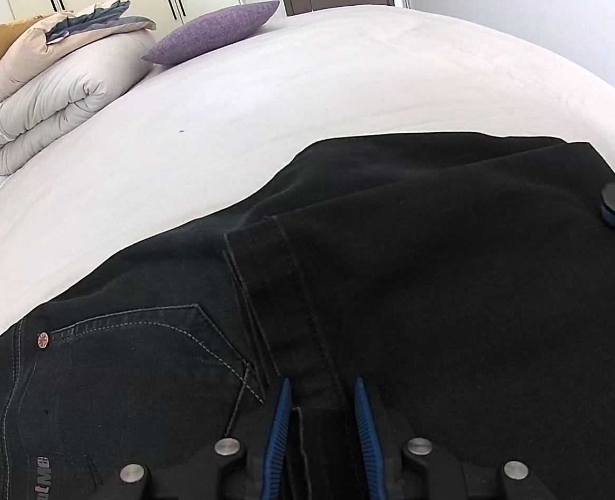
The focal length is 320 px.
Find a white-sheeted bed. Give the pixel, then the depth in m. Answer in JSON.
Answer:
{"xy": [373, 70], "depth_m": 0.323}

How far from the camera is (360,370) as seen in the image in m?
0.121

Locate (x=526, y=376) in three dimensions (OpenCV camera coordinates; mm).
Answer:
(90, 48, 105)

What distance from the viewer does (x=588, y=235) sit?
13.6 cm

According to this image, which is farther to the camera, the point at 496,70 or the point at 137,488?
the point at 496,70

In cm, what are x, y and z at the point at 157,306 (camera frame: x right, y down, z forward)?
(-8.3, 2.9, 16.5)

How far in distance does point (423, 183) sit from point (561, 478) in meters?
0.156

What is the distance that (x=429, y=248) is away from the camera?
0.145 metres

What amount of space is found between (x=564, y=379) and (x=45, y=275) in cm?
36.9

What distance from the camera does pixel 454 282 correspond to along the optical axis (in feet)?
0.447

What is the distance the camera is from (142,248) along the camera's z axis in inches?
7.40

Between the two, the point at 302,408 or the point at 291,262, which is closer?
the point at 302,408

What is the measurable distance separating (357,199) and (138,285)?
0.134 meters

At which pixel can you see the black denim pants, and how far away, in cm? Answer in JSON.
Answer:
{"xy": [426, 265], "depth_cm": 14.2}

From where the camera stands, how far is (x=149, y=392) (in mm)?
138

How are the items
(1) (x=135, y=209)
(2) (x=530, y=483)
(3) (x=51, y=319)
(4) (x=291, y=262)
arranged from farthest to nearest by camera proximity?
1. (1) (x=135, y=209)
2. (3) (x=51, y=319)
3. (4) (x=291, y=262)
4. (2) (x=530, y=483)

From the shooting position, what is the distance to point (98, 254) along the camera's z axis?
21.2cm

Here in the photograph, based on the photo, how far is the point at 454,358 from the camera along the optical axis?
11.7cm

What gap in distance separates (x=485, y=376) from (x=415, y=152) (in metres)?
0.138

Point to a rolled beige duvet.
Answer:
(47, 107)
